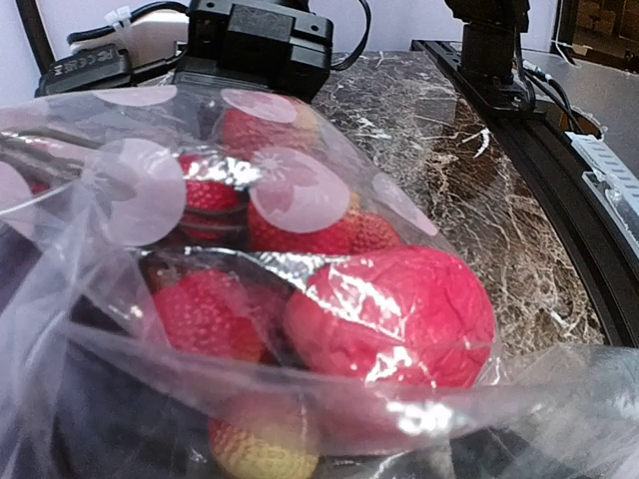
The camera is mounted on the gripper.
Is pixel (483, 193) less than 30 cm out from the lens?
Yes.
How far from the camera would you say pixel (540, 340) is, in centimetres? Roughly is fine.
13 cm.
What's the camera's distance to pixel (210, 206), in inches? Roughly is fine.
3 in.
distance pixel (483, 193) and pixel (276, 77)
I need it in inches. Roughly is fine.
6 in.
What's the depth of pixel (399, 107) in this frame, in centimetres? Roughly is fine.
30 cm.
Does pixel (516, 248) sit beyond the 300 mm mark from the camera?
No.
